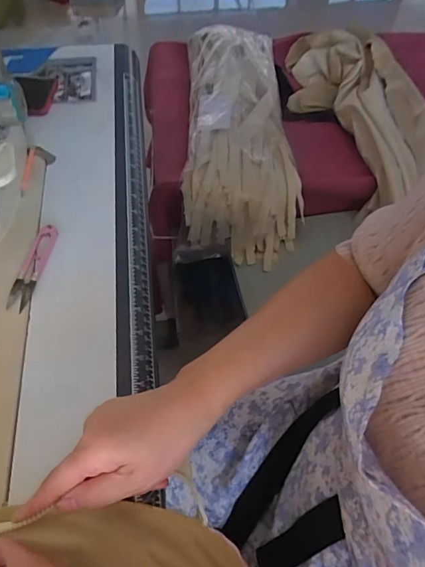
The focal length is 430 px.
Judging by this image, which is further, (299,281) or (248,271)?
(248,271)

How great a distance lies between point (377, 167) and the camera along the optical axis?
777 millimetres

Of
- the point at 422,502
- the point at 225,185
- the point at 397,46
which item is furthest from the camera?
the point at 397,46

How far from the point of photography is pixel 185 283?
3.492ft

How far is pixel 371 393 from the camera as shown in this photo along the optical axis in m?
0.247

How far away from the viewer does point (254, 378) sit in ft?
1.063

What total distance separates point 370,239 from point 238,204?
1.360ft

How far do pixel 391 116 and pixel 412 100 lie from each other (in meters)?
0.092

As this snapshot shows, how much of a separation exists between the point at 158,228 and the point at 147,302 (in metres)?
0.443

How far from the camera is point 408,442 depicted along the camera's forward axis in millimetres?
238

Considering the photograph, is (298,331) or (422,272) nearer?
(422,272)

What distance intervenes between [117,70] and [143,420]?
1.740 feet

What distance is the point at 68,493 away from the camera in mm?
283

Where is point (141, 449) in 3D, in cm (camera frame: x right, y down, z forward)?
(-4.6, 10.8, 27.9)

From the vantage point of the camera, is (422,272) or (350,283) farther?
(350,283)

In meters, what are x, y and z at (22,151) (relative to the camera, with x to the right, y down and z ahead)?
(-0.227, -0.157, 0.516)

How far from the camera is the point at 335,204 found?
0.847 m

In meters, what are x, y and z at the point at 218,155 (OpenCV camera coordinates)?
(0.011, -0.223, 0.754)

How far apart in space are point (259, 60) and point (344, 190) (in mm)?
352

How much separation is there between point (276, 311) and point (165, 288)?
744 mm

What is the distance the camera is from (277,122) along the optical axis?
0.862 metres

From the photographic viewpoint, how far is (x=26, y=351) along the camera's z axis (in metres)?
0.391

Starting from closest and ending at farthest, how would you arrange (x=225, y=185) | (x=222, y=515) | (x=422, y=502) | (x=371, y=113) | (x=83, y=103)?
(x=422, y=502), (x=222, y=515), (x=83, y=103), (x=225, y=185), (x=371, y=113)
